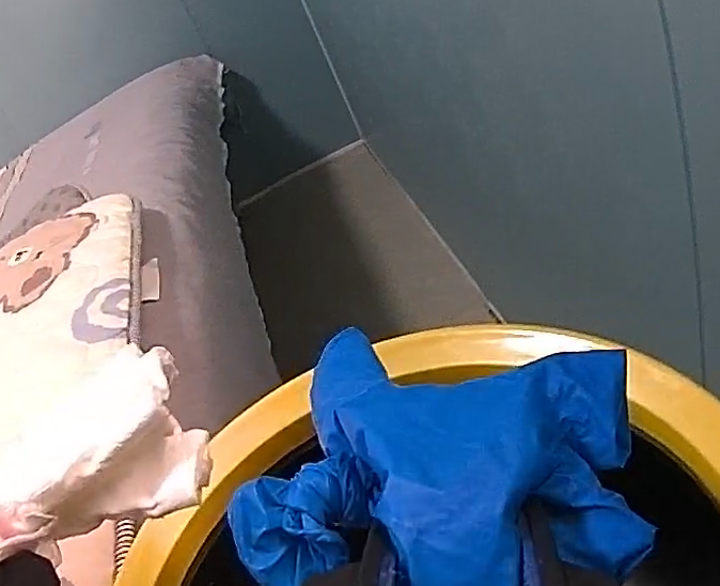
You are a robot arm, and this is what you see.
Give me the depth of the point at (238, 27). Tell me briefly.
Answer:
Depth: 63.0 inches.
Give me the depth of the point at (142, 272). Tell me briefly.
Answer:
Depth: 24.1 inches.
Give me the depth of the point at (583, 487). Tell me briefly.
Answer:
Depth: 4.5 inches.
